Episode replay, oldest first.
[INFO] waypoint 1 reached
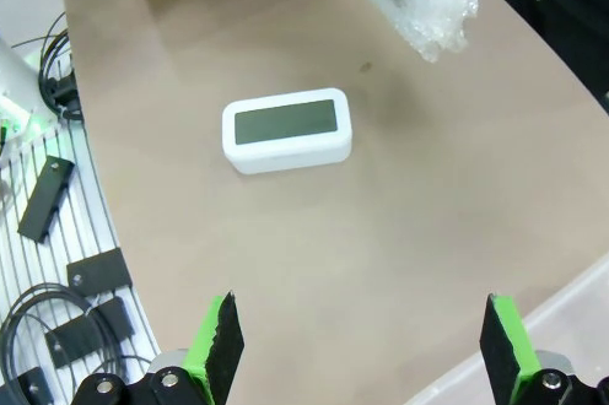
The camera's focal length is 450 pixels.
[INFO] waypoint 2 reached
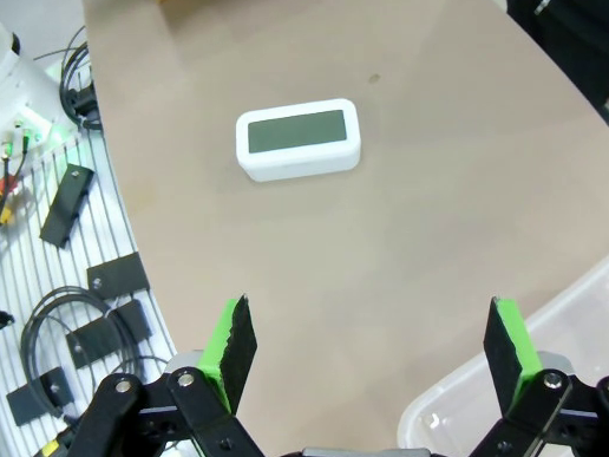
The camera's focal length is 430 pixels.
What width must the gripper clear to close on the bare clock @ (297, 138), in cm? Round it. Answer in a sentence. From the image, the width of the bare clock @ (297, 138) is estimated at 7 cm.
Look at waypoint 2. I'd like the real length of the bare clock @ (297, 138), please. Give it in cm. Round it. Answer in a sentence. At its longest, the bare clock @ (297, 138) measures roughly 12 cm.
